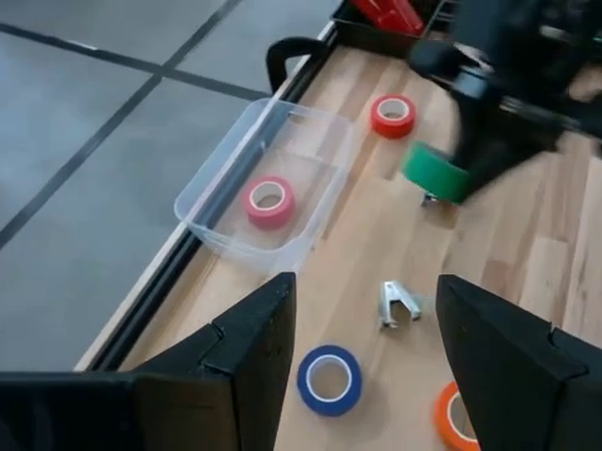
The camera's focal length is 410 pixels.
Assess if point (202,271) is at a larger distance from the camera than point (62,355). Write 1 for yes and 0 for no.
0
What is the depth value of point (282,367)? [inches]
About 3.5 inches from the camera.
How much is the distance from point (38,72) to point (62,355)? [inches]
Close to 67.9 inches.
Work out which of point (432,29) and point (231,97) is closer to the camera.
I'd say point (432,29).
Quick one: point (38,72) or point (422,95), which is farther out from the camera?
Looks like point (38,72).
